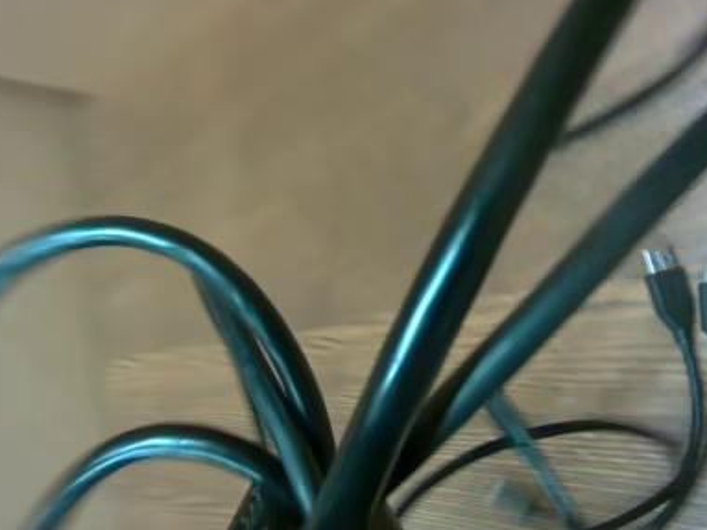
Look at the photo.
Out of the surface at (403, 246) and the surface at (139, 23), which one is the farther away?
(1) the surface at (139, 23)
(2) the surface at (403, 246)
(1)
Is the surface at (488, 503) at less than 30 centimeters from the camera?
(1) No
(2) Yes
(1)
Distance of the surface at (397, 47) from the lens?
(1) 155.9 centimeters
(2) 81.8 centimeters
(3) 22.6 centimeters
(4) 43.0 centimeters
(4)
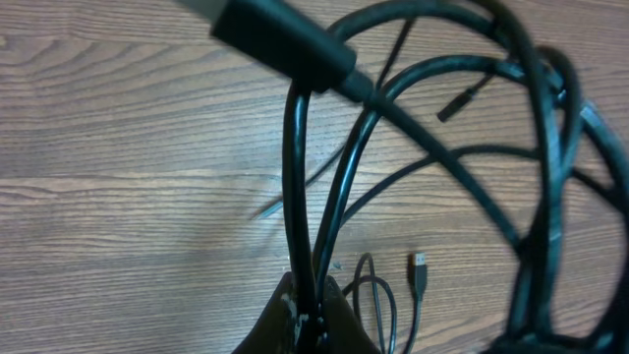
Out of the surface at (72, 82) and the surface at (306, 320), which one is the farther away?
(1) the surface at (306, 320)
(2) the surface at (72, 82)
(2)
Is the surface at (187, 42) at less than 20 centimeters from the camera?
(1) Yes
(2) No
(2)
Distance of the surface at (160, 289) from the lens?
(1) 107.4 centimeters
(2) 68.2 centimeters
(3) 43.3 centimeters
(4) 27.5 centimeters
(4)
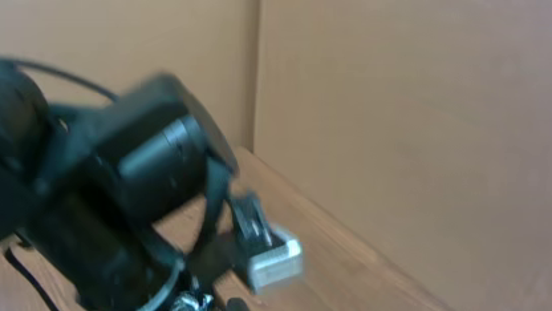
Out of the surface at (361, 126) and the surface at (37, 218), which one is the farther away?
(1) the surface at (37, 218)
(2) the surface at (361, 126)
(2)
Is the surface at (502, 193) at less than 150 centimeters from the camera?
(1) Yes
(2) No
(1)
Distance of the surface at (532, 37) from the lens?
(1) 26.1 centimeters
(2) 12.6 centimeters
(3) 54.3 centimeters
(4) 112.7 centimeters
(3)
